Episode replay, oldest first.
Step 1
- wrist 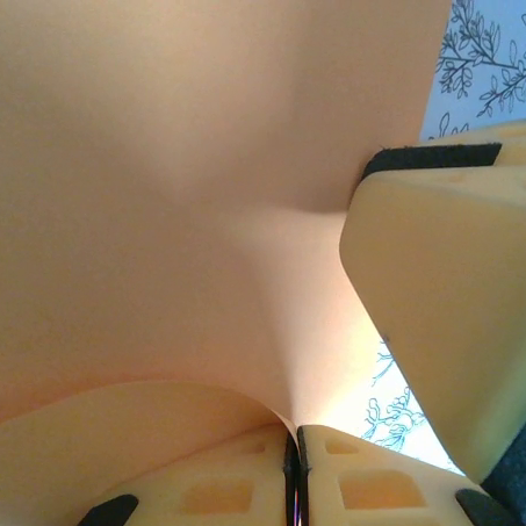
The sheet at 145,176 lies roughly 6.3 cm from the fingertips.
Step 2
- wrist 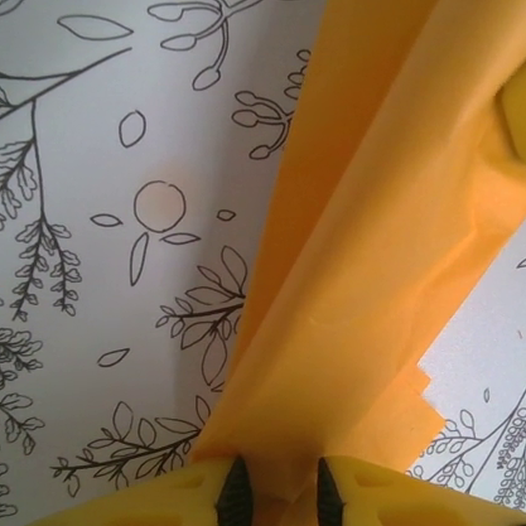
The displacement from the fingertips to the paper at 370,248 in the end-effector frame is 1.4 cm right, 4.5 cm up and 0.4 cm forward.
